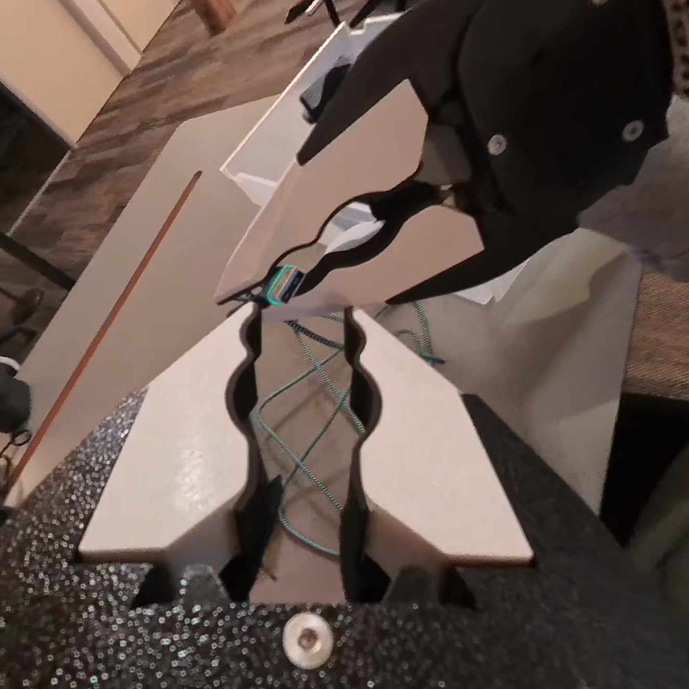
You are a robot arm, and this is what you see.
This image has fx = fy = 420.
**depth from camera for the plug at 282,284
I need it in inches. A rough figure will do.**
6

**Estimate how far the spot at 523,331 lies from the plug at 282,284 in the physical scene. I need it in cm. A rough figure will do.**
23

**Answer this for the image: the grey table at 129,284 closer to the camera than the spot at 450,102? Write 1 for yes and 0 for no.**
0

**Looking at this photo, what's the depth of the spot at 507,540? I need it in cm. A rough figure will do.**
7

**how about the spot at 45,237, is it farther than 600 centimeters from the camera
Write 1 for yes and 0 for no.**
0

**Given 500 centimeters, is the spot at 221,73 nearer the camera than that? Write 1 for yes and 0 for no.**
1

